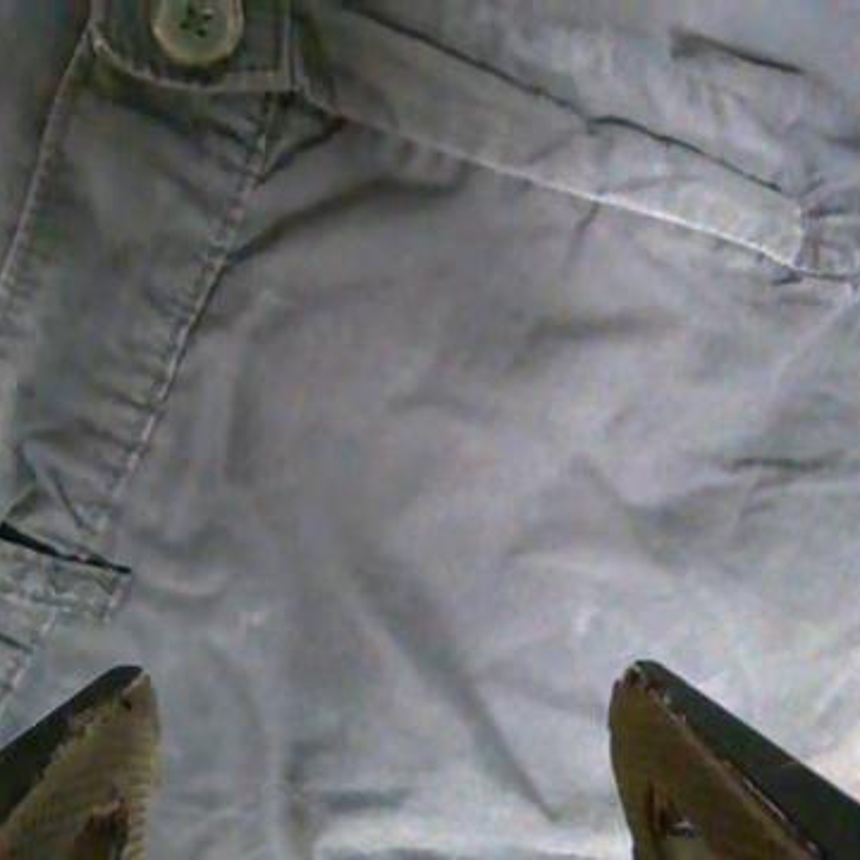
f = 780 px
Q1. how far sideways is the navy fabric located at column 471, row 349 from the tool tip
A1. right 2.2 cm

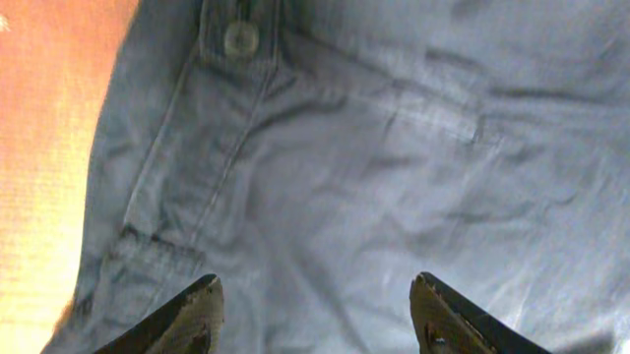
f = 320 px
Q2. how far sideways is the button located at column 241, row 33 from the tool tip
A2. left 3.9 cm

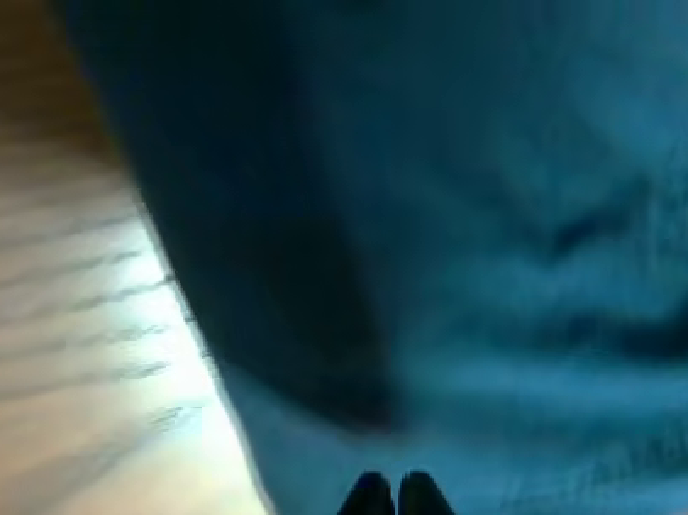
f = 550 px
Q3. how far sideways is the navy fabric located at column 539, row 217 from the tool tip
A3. right 3.6 cm

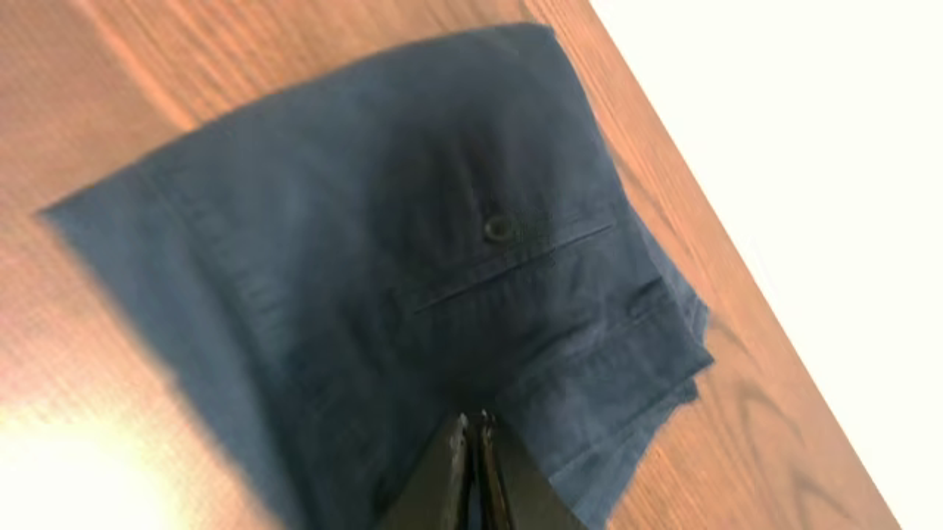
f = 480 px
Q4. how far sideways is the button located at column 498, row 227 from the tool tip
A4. right 1.2 cm

